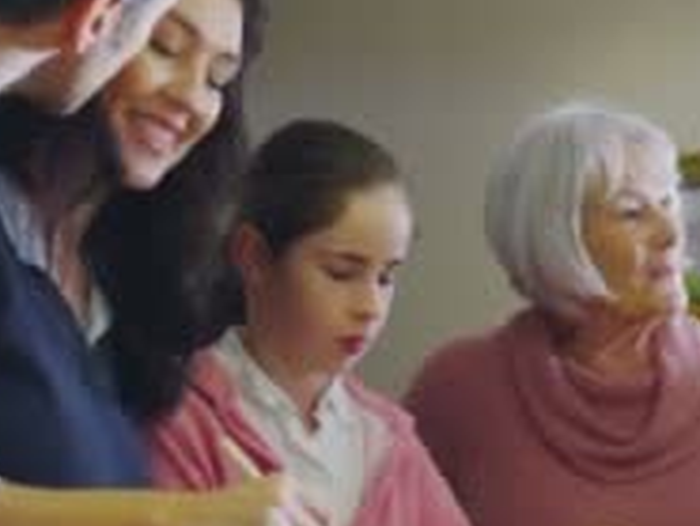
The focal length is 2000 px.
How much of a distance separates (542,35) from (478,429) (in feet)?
9.64

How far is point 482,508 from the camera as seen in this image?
2.09 meters

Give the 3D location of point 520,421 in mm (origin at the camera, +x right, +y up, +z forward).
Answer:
(179, -167, 2106)

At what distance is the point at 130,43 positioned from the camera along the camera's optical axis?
1.34 m

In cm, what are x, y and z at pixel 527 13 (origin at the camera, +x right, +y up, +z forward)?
(44, 62, 496)

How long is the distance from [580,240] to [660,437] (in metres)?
0.23

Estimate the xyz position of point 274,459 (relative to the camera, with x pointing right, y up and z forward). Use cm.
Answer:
(-6, -17, 177)

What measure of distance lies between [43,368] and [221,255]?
33cm

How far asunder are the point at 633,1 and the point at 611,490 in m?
2.90

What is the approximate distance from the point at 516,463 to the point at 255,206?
0.40 m

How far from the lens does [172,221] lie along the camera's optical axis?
67.1 inches

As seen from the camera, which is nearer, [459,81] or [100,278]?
[100,278]

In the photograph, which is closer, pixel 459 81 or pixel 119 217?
pixel 119 217

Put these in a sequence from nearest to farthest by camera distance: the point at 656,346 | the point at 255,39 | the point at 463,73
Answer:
the point at 255,39 < the point at 656,346 < the point at 463,73

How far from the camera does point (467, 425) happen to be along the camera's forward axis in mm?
2127

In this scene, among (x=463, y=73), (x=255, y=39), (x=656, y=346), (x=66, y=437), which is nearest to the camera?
(x=66, y=437)

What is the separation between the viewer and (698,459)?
2.04 metres

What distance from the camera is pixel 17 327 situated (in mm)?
1456

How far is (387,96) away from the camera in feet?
17.2

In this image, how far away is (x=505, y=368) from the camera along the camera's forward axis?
2145 mm

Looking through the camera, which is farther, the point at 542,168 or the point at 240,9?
the point at 542,168

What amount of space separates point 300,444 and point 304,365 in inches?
3.4

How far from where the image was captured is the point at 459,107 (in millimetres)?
5088
